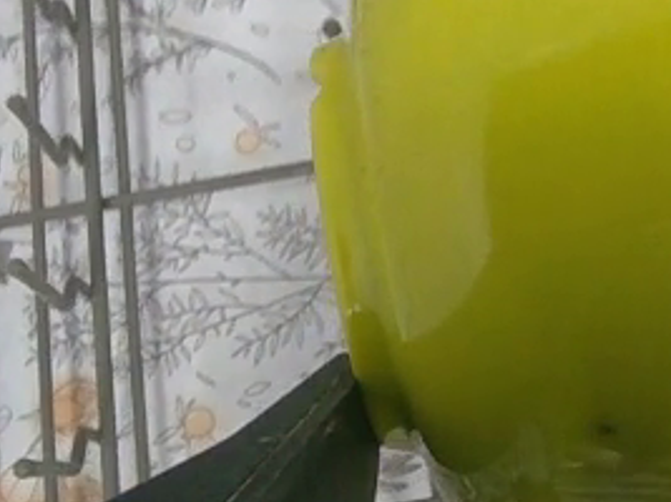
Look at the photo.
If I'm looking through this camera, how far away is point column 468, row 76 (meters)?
~0.112 m
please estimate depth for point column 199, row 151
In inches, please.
~15.8 in
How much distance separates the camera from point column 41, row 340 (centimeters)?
~40.4 cm
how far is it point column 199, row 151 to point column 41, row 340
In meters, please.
~0.082 m
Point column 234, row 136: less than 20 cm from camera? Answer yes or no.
No
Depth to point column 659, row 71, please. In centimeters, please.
~10.2 cm
